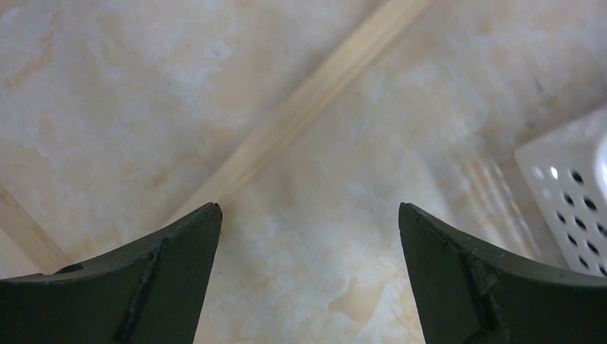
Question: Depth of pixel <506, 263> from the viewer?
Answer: Maybe 7.8 cm.

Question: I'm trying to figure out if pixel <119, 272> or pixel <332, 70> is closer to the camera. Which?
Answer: Pixel <119, 272>.

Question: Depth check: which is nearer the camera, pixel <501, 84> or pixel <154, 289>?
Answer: Pixel <154, 289>.

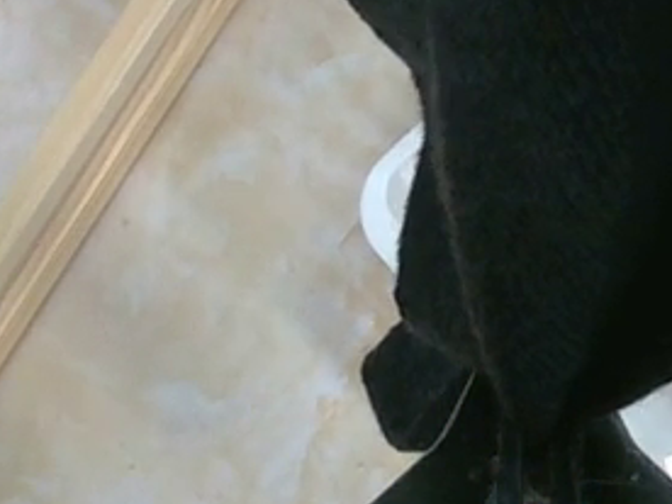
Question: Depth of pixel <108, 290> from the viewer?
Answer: Maybe 40.0 cm.

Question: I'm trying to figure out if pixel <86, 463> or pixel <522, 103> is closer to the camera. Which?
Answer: Pixel <522, 103>.

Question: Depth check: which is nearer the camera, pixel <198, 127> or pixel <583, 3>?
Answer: Pixel <583, 3>.

